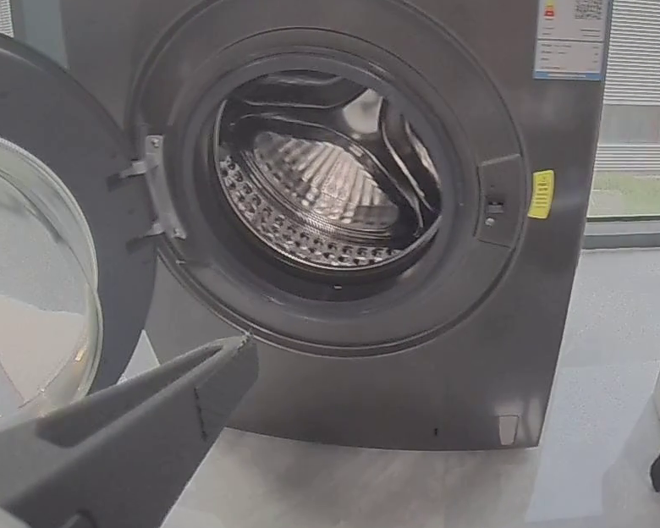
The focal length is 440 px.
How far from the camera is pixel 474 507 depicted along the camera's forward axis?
24.71 inches

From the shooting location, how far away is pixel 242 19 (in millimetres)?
378

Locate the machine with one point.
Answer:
[356, 129]

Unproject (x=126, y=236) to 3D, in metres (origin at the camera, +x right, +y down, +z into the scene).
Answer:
(-0.225, -0.021, 0.494)

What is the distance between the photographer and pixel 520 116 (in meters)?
0.361

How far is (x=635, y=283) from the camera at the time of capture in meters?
0.930

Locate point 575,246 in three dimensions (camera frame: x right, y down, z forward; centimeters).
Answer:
(25.9, -0.7, 43.0)

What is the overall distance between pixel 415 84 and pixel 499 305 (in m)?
0.275

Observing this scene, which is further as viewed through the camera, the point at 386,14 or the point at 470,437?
the point at 470,437

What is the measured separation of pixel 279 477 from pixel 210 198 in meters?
0.454

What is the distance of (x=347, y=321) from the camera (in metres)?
0.567

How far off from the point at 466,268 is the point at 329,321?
0.187 meters

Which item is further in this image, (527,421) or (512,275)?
(527,421)

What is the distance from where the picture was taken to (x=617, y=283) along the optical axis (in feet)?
3.086

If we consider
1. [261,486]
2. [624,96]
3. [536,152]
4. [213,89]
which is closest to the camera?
[536,152]

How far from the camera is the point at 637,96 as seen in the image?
0.859 m

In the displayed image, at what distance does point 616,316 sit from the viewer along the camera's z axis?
860mm

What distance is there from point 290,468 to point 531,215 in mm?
560
